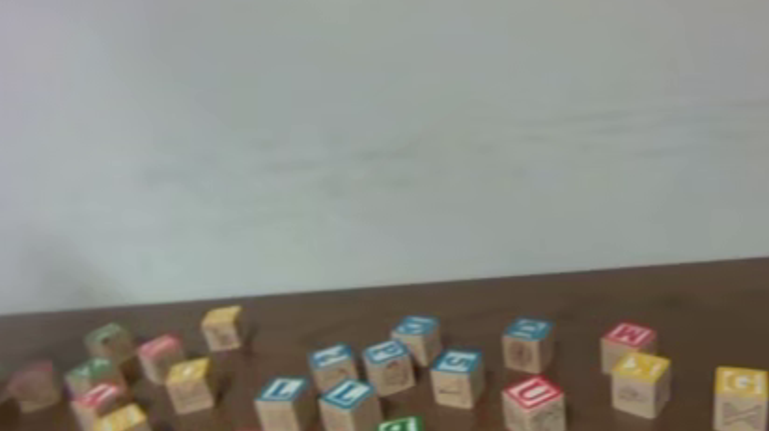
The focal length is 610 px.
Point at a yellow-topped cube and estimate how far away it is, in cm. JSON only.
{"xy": [643, 370], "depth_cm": 40.6}
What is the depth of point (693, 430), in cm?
39.2
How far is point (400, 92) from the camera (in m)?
0.574
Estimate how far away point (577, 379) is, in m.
0.458
